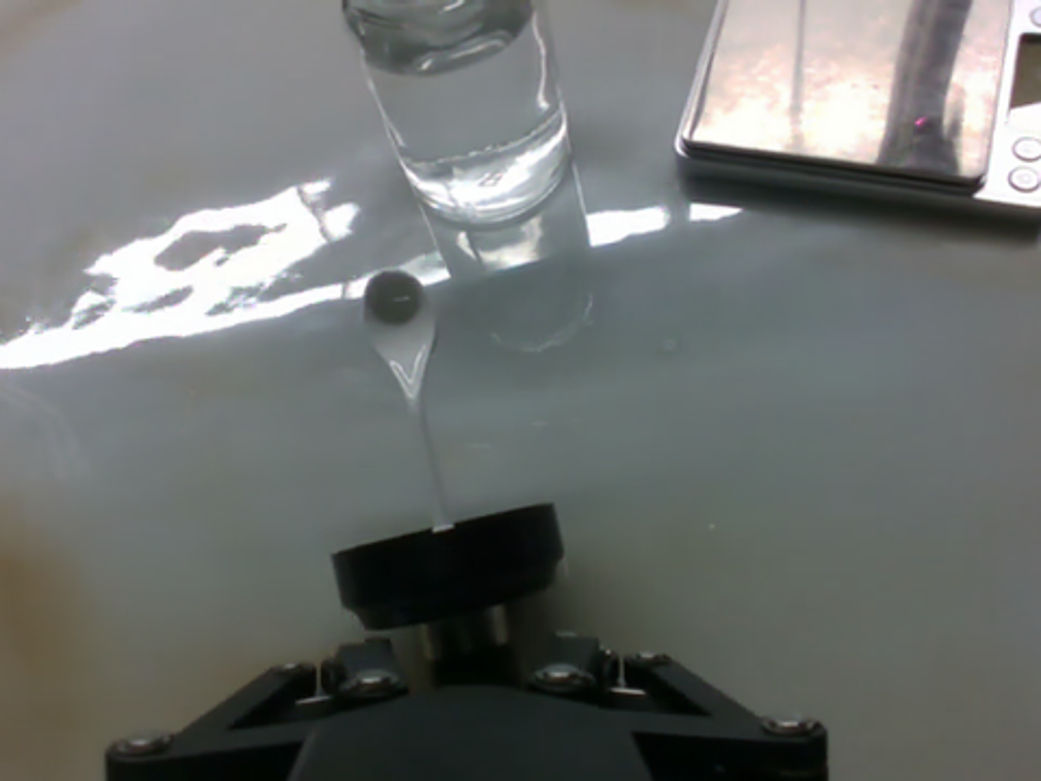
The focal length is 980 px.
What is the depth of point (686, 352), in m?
0.331
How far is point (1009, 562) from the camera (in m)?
0.281
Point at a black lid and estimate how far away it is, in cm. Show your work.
Pixel: (426, 575)
Opposite edges: (442, 530), (461, 613)
Span in the image = sqrt((461 - 442)**2 + (613 - 530)**2) = 85 px
Physical span ~ 2.2 cm
Depth = focal length * physical span / span in the image = 980 * 2.2 / 85 = 25.4 cm
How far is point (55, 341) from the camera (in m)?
0.388
